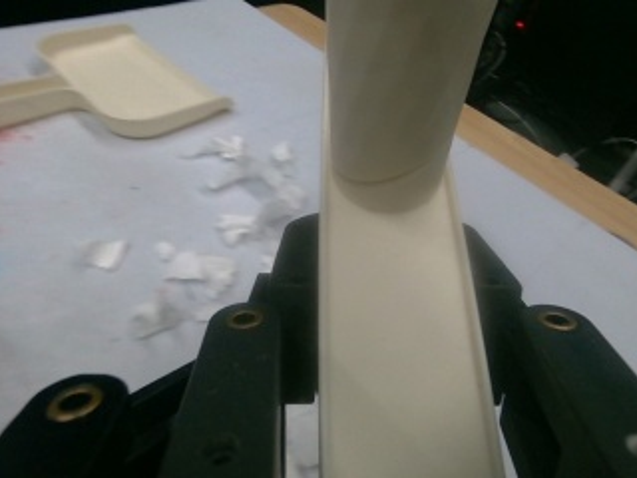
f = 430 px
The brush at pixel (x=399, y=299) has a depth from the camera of 3.1 in.
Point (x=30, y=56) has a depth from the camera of 16.4 in.
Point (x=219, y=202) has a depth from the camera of 12.3 in.
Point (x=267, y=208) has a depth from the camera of 12.3 in.
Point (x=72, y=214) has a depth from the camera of 11.4 in.
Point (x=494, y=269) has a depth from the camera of 3.4 in.
